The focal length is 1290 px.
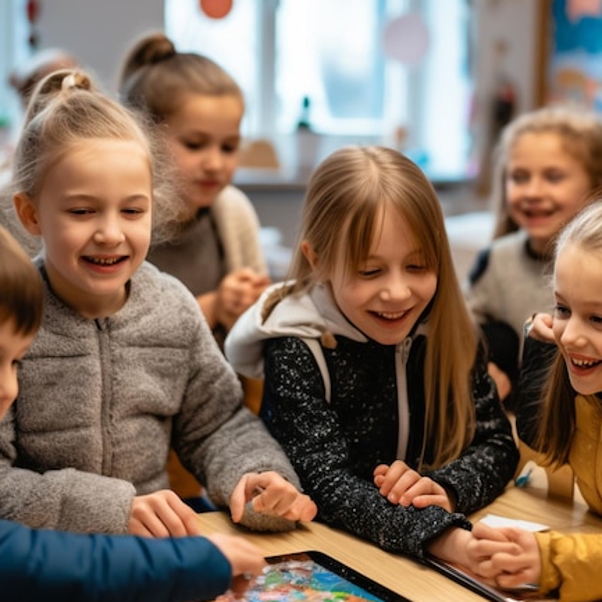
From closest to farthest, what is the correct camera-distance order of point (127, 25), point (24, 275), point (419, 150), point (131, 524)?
point (24, 275) → point (131, 524) → point (127, 25) → point (419, 150)

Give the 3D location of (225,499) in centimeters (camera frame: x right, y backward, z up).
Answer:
(-9, -161, -25)

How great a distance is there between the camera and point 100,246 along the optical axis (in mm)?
1557

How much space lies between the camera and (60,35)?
3.98 metres

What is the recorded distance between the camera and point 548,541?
137 centimetres

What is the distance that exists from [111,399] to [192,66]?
929mm

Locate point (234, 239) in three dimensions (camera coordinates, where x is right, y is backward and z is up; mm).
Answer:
(-124, -2396, 114)

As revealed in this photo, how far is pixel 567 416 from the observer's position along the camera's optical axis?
1616mm

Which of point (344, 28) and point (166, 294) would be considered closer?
point (166, 294)

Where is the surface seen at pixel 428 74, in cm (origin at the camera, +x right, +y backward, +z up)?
(49, -491, 86)

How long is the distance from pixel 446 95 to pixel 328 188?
3.22 m

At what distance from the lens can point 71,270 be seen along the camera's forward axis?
5.15ft

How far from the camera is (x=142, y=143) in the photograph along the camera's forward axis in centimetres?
163

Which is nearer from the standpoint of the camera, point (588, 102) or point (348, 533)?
point (348, 533)

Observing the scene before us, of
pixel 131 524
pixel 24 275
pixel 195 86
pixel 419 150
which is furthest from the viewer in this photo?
pixel 419 150

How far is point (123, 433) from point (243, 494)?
182mm

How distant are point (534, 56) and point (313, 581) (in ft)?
12.1

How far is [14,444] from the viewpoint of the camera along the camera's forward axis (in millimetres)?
1553

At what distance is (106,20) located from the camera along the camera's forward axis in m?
4.03

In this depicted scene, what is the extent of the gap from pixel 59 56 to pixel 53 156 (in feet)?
5.90

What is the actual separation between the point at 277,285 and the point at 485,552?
563 millimetres

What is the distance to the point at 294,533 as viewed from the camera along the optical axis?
5.10 ft

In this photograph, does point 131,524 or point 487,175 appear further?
point 487,175
